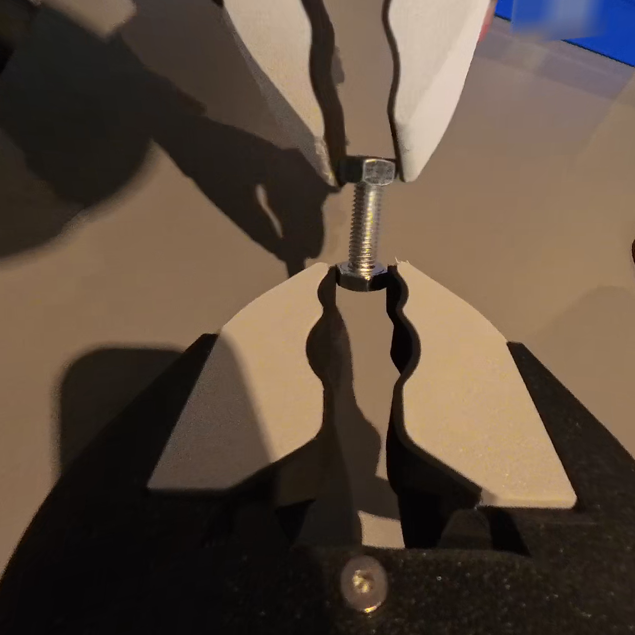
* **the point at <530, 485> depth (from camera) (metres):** 0.064
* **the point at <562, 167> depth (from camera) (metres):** 0.295
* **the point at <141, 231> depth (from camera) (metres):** 0.195
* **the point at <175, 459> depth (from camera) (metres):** 0.072
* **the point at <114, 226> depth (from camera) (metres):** 0.193
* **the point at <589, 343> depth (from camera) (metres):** 0.234
